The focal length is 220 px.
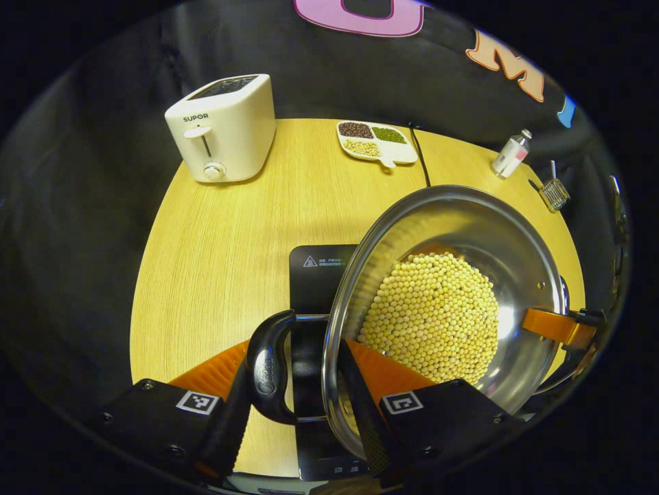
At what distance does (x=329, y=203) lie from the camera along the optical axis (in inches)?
12.49

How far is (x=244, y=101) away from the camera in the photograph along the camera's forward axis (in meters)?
0.192

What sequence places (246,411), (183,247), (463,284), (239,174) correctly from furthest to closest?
(239,174) > (183,247) > (463,284) > (246,411)

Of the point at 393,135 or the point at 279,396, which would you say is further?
the point at 393,135

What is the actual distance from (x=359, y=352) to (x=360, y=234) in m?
0.204

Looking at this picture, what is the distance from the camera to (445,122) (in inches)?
17.32

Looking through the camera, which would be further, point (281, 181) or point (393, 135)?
point (393, 135)

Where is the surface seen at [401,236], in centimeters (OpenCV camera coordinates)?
(5.9, -1.0, 17.4)

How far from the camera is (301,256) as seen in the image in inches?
8.43

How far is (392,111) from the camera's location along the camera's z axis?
1.406 feet

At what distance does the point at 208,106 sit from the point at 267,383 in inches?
11.82

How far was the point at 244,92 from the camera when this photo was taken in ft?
0.625

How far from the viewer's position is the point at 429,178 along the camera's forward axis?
15.01 inches

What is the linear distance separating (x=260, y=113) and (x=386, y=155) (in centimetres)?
23.7

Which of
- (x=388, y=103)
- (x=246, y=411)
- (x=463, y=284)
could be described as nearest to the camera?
(x=246, y=411)

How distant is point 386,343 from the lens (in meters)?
0.164

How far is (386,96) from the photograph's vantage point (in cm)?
38.3

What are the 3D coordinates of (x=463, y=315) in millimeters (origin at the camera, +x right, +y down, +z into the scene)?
(137, 75, 182)

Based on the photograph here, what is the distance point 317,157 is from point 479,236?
0.991ft

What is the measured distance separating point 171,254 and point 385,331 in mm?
283

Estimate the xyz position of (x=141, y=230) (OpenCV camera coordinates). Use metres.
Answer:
(-0.306, -0.034, 0.263)

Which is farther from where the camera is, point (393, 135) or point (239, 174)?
point (393, 135)

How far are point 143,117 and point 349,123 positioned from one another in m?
0.434
